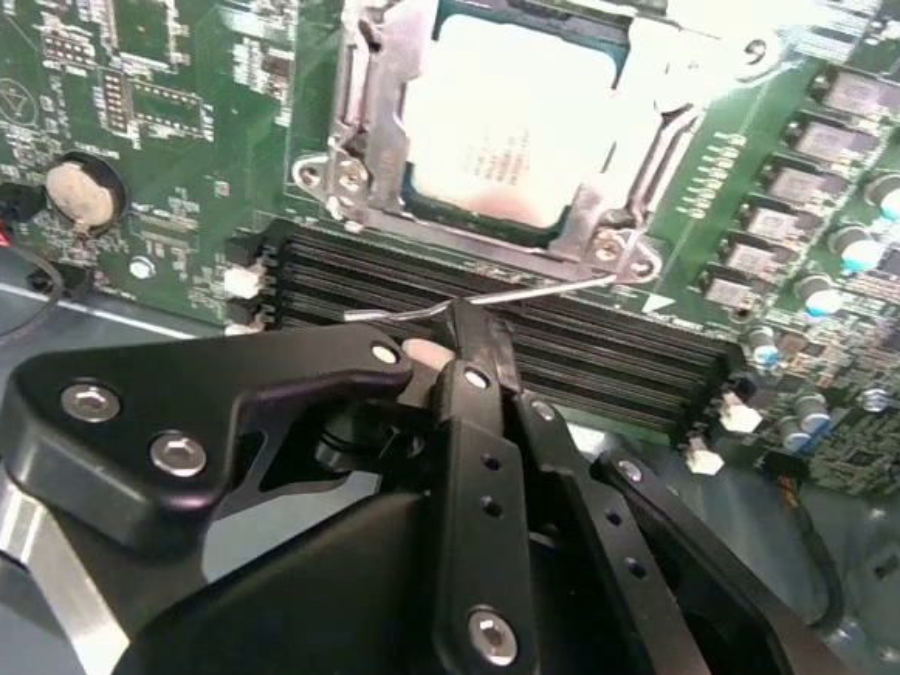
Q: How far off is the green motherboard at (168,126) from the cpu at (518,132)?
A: ~96 mm
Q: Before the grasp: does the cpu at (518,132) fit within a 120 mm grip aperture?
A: Yes.
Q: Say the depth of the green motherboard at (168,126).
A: The green motherboard at (168,126) sits about 167 mm away.
